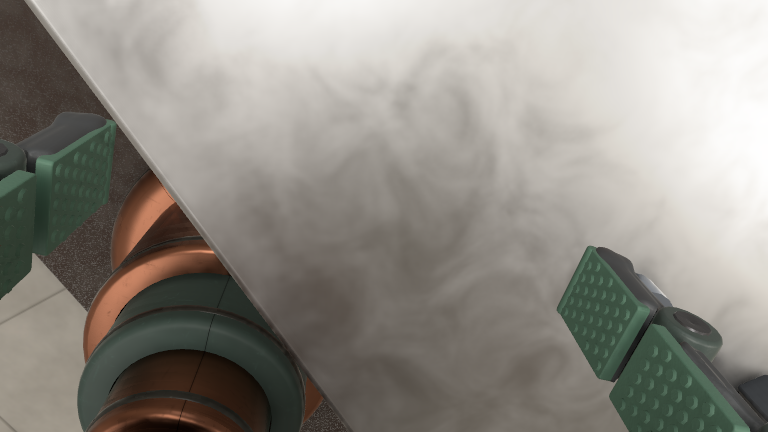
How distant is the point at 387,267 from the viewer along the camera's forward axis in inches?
15.71

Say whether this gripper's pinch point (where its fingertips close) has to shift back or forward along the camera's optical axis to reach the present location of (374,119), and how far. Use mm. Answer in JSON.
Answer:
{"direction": "forward", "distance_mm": 187}

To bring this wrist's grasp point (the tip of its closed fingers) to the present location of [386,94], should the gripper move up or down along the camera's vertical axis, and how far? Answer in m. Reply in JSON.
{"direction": "up", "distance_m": 0.076}

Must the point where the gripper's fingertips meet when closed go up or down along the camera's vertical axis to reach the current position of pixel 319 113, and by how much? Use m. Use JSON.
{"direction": "up", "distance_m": 0.065}

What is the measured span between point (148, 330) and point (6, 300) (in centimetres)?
87.3

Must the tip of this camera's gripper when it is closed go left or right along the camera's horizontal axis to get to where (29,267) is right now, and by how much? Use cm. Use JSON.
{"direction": "left", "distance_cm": 6.9}

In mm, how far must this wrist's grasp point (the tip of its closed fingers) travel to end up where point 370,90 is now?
196

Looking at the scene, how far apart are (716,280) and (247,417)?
20.43 inches

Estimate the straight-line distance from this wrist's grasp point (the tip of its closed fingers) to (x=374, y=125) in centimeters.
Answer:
19.7

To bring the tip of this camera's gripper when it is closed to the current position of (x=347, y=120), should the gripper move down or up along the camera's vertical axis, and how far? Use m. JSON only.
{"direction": "up", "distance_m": 0.061}

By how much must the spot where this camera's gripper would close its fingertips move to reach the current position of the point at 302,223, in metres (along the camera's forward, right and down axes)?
(0.213, -0.046, 0.003)

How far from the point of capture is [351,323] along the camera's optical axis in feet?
1.365

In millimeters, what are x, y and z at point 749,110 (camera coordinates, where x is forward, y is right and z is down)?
(367, 231, -67)

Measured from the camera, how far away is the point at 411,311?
0.414m

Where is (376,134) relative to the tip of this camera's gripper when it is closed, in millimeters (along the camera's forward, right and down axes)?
(191, 3, -53)

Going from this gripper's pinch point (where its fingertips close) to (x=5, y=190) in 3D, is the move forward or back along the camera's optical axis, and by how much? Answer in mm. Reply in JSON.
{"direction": "back", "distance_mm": 61}

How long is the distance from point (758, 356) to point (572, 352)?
5.79 inches

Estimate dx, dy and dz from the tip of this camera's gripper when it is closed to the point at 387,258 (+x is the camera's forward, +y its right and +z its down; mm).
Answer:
(226, 10, 27)

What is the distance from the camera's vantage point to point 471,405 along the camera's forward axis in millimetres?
452

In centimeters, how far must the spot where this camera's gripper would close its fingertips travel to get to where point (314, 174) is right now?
20.5
